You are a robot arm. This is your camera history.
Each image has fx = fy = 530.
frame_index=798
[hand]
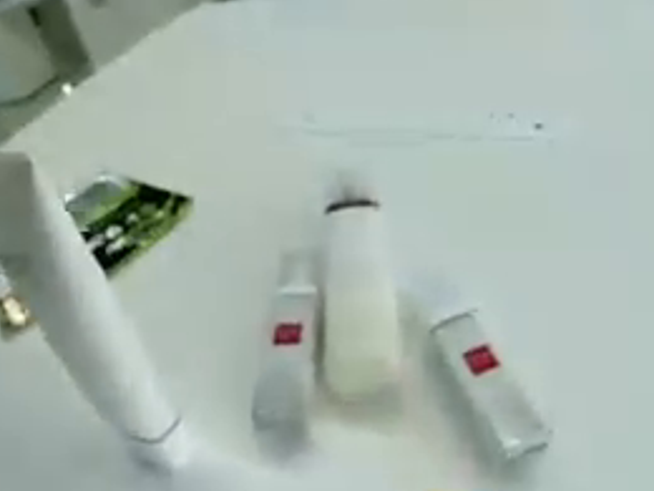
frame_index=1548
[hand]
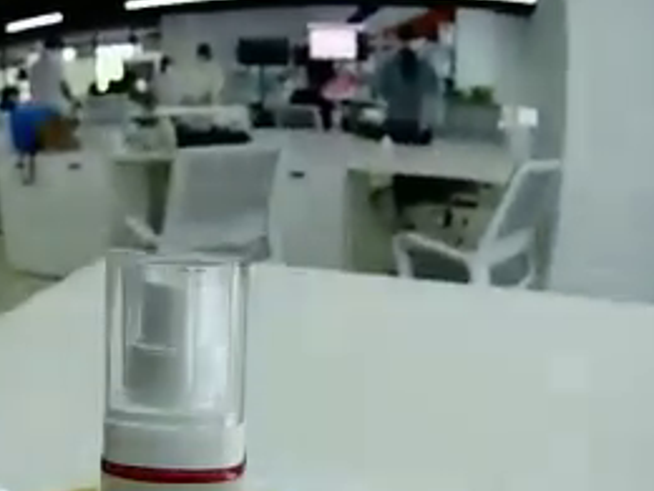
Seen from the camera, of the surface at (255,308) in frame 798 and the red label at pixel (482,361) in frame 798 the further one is the surface at (255,308) in frame 798.
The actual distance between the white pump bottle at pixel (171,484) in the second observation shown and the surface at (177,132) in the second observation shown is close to 265.9 centimetres.
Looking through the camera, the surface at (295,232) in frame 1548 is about 234.4 centimetres away.
